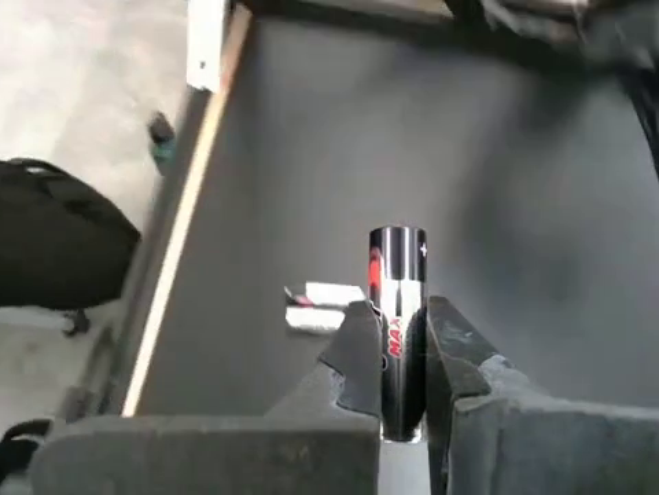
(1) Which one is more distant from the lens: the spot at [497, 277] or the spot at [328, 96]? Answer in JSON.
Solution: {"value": "spot at [328, 96]"}
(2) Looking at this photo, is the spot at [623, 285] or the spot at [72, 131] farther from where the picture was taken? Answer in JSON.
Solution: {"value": "spot at [72, 131]"}
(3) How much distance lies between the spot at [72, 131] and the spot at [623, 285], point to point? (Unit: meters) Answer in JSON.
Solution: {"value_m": 1.392}
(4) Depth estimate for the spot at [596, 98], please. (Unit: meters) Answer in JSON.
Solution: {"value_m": 0.414}
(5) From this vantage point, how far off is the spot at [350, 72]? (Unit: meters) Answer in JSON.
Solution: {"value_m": 0.398}
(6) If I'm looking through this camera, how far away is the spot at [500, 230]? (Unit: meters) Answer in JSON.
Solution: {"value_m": 0.341}
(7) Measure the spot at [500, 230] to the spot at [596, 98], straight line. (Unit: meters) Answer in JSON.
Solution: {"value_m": 0.191}
